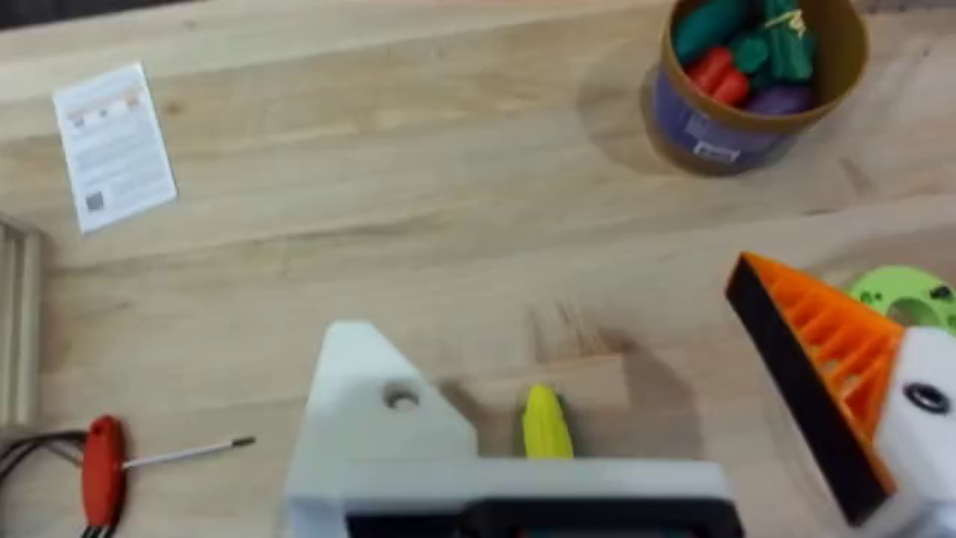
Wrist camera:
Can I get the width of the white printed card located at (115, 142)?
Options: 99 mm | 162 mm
99 mm

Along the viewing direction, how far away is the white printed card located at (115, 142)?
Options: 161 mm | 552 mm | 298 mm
552 mm

